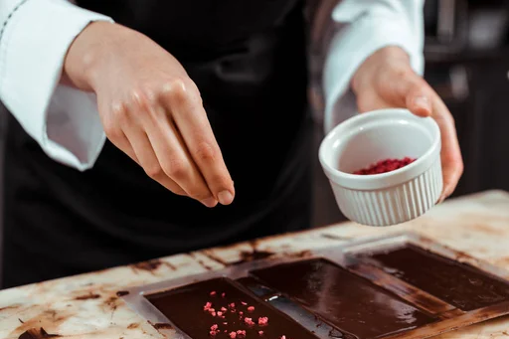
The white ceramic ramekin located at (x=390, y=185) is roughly 8.8cm across.
